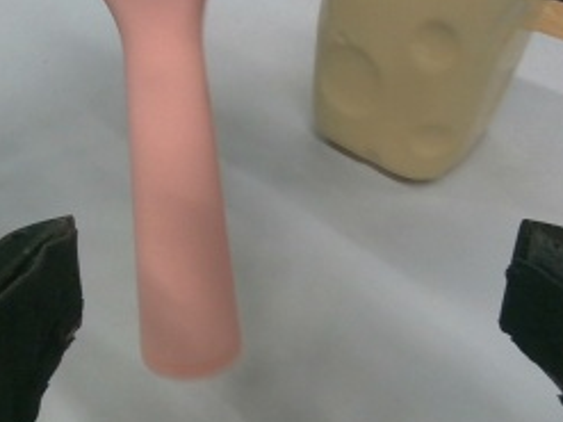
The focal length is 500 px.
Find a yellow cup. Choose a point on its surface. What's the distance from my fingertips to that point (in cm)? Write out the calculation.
Where the fingertips would meet: at (279, 245), depth ≈ 11.2 cm
Yellow cup: at (431, 5), depth ≈ 18.4 cm
Forward = object depth − fingertip depth = 18.4 − 11.2 = 7.2 cm
Right of the fingertips ≈ 6.2 cm
Down from the fingertips ≈ -8.5 cm
Straight-line distance = √(forward² + right² + down²) = √(7.2² + 6.2² + (-8.5)²) = 12.7 cm
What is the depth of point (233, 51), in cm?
34.3
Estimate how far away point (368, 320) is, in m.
0.209
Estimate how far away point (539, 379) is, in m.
0.190
